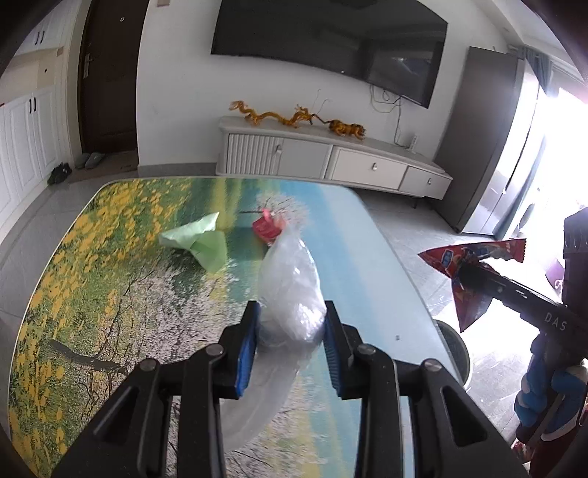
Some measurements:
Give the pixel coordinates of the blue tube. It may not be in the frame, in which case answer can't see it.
can't see it
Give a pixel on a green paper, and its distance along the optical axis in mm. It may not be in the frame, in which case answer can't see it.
(202, 241), 255 millimetres
